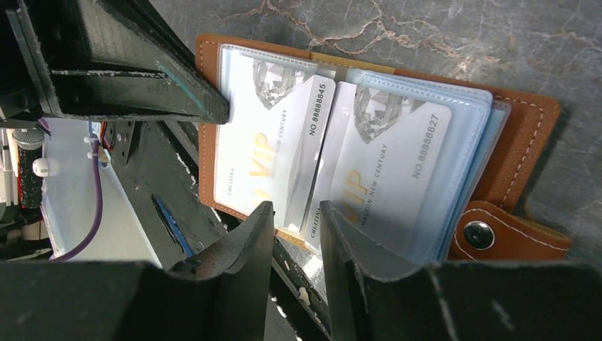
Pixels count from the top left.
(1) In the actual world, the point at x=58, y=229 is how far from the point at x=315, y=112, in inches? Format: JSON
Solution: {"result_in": 28.5}
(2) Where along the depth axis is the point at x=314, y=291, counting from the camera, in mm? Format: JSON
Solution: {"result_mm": 197}
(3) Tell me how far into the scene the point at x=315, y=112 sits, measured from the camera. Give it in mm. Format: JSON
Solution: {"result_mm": 142}
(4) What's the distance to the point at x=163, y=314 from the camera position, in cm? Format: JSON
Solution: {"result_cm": 3.8}
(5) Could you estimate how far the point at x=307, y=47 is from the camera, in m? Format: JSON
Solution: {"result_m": 0.164}
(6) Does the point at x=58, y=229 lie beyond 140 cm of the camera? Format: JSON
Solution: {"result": false}
